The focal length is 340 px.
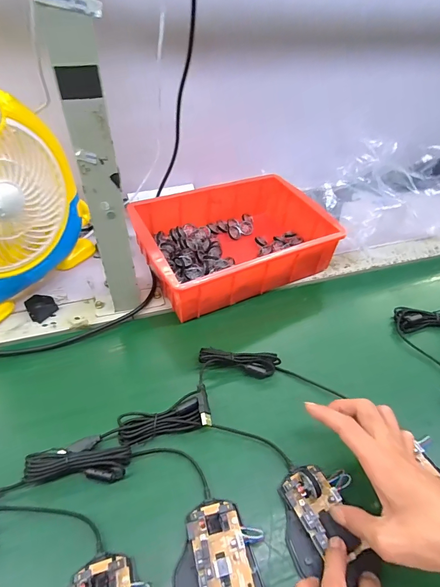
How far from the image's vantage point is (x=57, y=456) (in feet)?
1.114

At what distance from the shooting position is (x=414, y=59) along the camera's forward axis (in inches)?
41.34

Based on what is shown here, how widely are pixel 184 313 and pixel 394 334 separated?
0.303m

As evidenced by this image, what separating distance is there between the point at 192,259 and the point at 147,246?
85 millimetres

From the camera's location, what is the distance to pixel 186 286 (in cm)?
42.9

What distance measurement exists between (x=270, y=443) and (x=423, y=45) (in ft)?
4.042

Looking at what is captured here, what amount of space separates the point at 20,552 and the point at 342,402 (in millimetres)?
326

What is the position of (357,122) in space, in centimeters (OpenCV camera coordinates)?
(51.7, -64.2, 128.0)

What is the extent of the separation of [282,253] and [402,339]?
0.683 feet

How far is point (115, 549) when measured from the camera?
301 mm

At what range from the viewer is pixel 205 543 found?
30.0 centimetres

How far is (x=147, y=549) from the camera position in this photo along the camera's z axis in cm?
30.3

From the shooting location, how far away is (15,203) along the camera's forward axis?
1.397ft

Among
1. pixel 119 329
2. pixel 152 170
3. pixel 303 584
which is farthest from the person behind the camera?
pixel 152 170

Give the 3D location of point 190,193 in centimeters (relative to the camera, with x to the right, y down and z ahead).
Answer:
(-5.1, -16.8, 57.7)

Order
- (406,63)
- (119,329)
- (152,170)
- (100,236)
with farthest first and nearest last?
(406,63) → (152,170) → (119,329) → (100,236)

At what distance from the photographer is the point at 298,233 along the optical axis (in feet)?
2.019

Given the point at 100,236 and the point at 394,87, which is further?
the point at 394,87

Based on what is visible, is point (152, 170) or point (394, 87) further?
point (394, 87)

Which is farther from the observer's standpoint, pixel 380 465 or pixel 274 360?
pixel 274 360

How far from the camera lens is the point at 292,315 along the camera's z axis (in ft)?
1.761

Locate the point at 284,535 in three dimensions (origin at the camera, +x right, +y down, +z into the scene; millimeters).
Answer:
(61, 225, 318)

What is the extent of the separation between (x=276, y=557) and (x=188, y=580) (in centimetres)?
7.9
